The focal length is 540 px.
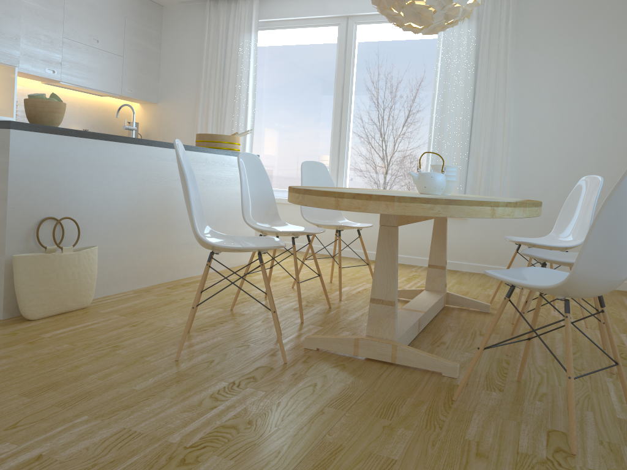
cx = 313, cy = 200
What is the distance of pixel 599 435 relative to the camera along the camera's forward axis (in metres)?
1.74

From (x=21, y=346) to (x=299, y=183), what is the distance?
3834mm

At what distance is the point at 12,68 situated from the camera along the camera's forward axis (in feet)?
14.9

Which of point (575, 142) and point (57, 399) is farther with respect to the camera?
point (575, 142)

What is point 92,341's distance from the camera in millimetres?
2352

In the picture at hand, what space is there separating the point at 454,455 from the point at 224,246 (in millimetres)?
1131

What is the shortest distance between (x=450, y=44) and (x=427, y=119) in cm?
72

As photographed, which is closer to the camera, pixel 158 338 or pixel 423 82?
pixel 158 338

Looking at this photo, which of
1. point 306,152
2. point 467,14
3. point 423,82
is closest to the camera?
point 467,14

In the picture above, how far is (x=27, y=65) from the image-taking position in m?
4.85

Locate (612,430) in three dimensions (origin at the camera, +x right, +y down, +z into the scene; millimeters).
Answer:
(987, 758, 1788)

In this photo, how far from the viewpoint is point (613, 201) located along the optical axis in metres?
1.59

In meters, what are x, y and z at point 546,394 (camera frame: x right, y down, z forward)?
(0.89, 0.74, 2.07)

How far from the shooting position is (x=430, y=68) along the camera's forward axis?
527cm

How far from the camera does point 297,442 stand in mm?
1568

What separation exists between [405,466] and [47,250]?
2113 mm

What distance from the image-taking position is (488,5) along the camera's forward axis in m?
4.91

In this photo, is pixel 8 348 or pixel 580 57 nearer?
pixel 8 348

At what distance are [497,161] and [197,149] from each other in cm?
267

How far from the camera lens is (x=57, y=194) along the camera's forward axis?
2830 millimetres

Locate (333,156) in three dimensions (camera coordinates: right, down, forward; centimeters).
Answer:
(21, -46, 565)

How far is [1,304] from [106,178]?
0.88 m

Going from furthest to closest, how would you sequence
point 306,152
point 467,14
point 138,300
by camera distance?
point 306,152
point 138,300
point 467,14
